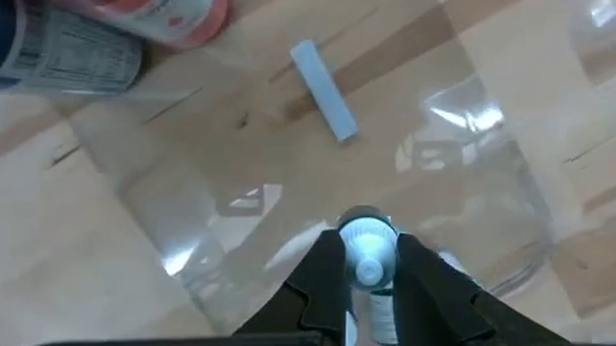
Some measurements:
How much greater is the camera distance to the pale blue strip at pixel (323, 90) than to the surface at (402, 302)?
Answer: About 8.5 cm.
i need the depth for the tiny white-capped food coloring bottle at pixel (368, 256)
Answer: 9.2 cm.
whats closer to the camera the surface at (449, 129) or the surface at (408, 281)
Answer: Pretty sure it's the surface at (408, 281).
What's the distance between the pale blue strip at pixel (323, 90) and the tiny white-capped food coloring bottle at pixel (368, 256)?
Answer: Roughly 9.4 cm.
